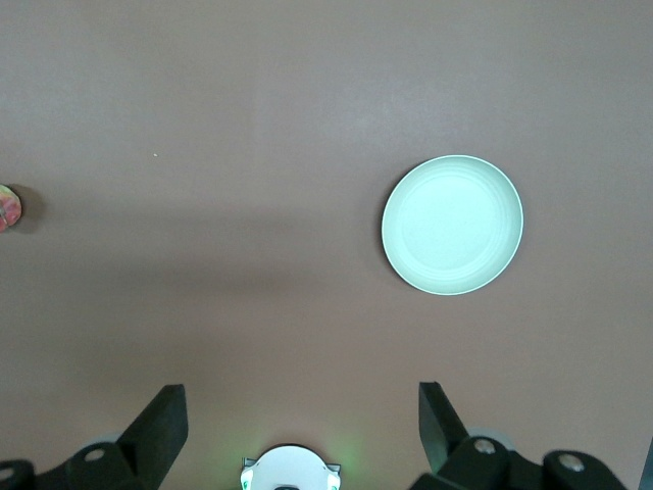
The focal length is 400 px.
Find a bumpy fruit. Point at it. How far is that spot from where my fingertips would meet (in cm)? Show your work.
Where the fingertips would meet: at (302, 390), depth ≈ 16.4 cm
Bumpy fruit: at (7, 207), depth ≈ 60.9 cm
Ahead = object depth - fingertip depth = 60.9 - 16.4 = 44.5 cm
Right of the fingertips ≈ -49.0 cm
Down from the fingertips ≈ -12.0 cm
Straight-line distance = sqrt(ahead^2 + right^2 + down^2) = sqrt(44.5^2 + (-49.0)^2 + (-12.0)^2) = 67.3 cm
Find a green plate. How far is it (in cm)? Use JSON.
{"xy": [451, 225], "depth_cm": 63.7}
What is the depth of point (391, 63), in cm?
58.6
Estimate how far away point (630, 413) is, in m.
0.719
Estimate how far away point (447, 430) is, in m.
0.114
